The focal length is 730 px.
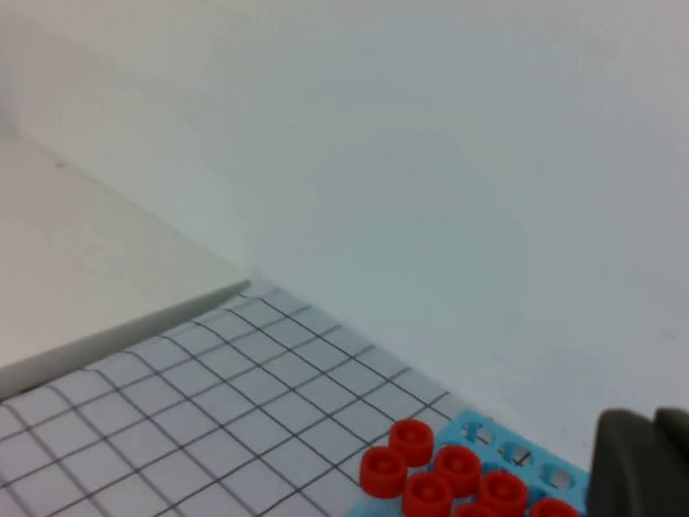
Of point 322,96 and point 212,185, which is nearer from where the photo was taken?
point 322,96

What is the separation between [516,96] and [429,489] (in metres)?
0.279

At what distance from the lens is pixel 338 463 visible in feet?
1.902

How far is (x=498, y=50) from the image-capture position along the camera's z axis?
1.730ft

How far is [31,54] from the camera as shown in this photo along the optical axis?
1.006 m

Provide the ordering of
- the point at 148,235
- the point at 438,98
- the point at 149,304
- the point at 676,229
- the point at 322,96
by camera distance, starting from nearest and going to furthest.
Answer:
the point at 676,229 < the point at 438,98 < the point at 322,96 < the point at 149,304 < the point at 148,235

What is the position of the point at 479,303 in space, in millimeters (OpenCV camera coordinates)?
(112, 37, 611)

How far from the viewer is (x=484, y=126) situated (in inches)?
21.82

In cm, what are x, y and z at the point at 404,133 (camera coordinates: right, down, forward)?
(4.9, -10.4, 61.0)

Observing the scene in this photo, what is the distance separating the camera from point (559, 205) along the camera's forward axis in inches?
20.98

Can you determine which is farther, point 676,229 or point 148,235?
point 148,235

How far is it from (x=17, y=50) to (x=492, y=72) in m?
0.759

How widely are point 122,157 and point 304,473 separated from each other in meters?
0.528

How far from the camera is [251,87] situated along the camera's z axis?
72.1 cm

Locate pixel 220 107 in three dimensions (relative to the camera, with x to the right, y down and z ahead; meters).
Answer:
(-0.129, -0.157, 0.766)

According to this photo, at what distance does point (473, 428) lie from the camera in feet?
1.887

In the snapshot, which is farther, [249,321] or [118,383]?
[249,321]

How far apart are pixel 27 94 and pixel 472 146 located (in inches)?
29.23

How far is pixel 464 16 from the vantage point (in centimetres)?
53.7

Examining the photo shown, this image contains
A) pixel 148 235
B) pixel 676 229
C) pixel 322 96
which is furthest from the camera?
pixel 148 235

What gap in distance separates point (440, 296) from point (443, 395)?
0.093 m

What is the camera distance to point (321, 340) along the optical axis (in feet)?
2.371

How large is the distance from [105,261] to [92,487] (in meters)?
0.339
